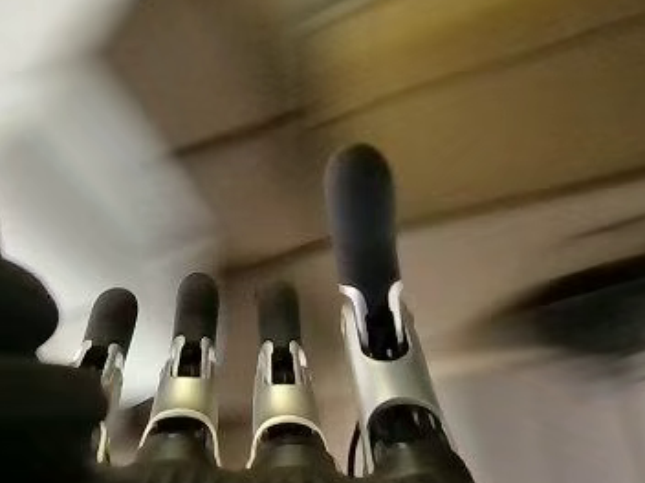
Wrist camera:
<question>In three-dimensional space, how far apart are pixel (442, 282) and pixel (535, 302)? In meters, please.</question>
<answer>0.087 metres.</answer>
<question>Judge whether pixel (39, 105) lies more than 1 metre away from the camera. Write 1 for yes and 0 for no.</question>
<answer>0</answer>
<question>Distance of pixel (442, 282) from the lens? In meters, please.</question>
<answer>0.534 metres.</answer>
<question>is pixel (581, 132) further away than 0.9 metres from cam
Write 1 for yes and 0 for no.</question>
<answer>0</answer>
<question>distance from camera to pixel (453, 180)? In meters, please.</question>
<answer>0.471 metres.</answer>
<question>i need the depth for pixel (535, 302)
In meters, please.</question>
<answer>0.562 metres.</answer>
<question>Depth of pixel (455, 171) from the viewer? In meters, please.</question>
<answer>0.473 metres.</answer>
